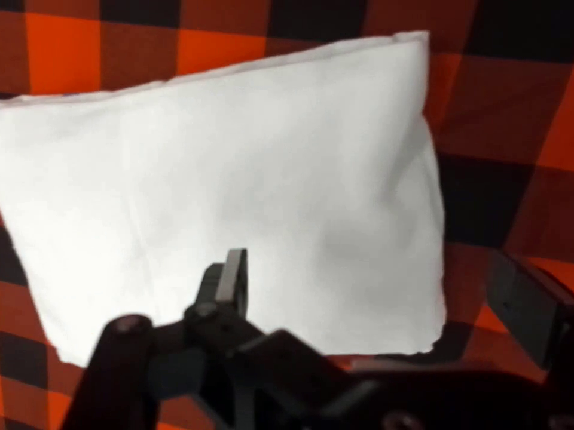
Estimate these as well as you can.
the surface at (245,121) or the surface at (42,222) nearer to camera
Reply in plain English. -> The surface at (245,121).
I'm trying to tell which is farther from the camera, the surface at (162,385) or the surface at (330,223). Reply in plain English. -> I think the surface at (330,223).
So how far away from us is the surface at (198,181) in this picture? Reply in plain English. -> Depth: 21.2 centimeters.
